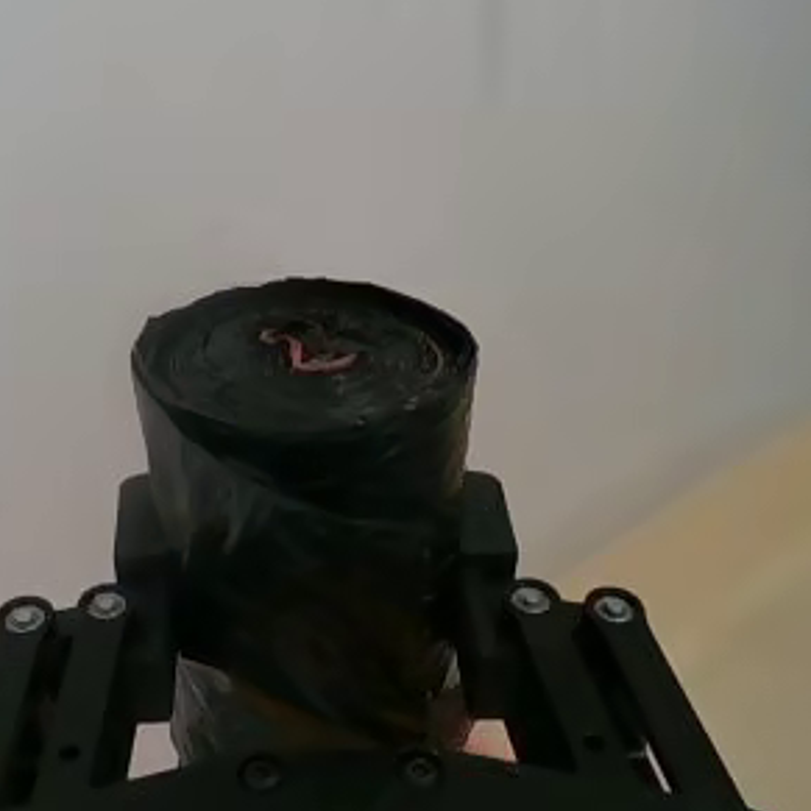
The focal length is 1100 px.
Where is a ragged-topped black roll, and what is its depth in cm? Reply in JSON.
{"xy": [302, 405], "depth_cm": 15.0}
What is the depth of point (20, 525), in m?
0.431
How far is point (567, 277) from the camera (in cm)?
60.0
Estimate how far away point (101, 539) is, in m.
0.454
